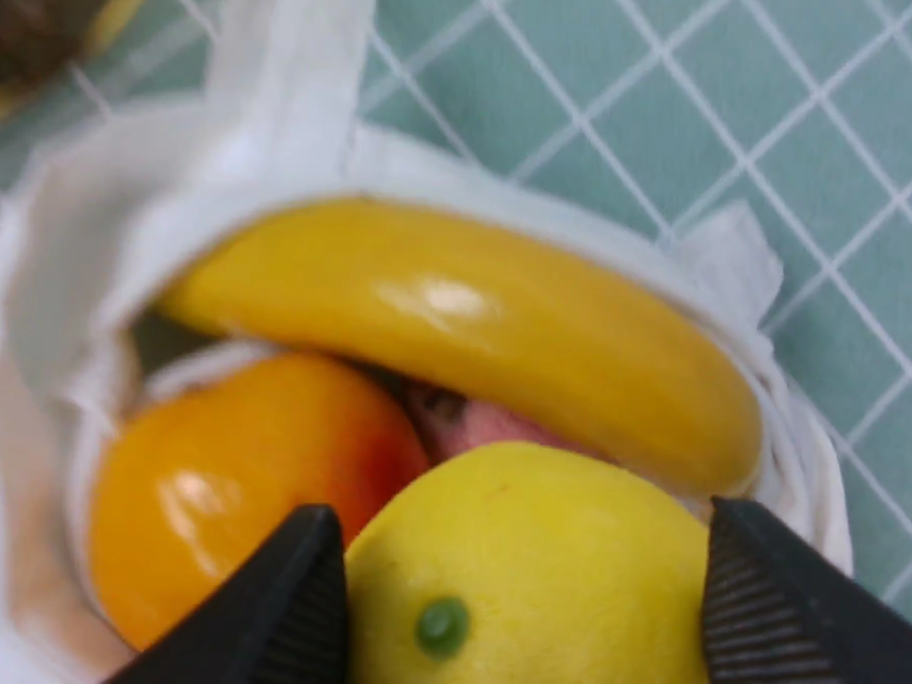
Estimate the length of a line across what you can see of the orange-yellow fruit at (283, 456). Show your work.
Actual size ~ 7.1 cm
Edges: (88, 559), (391, 401)
Apparent size = sqrt((391 - 88)**2 + (559 - 401)**2) = 342 px
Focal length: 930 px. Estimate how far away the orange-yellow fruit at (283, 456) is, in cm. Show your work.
Distance from the camera = focal length * actual size / apparent size = 930 * 7.1 / 342 = 19.3 cm
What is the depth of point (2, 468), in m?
0.192
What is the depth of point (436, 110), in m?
0.291
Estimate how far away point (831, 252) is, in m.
0.332
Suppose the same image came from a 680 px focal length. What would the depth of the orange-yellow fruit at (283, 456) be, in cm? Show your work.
Distance from the camera = focal length * actual size / apparent size = 680 * 7.1 / 342 = 14.1 cm
